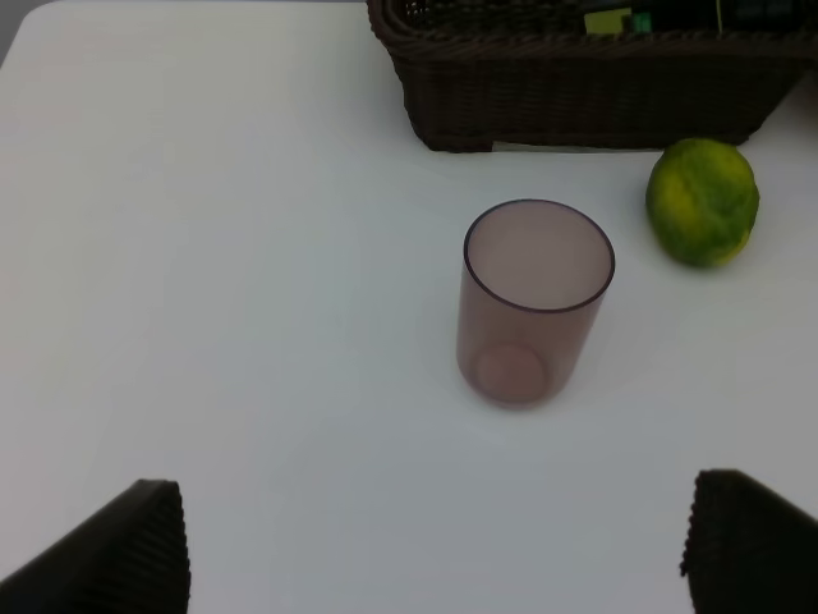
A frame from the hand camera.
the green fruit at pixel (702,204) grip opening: 6.2 cm
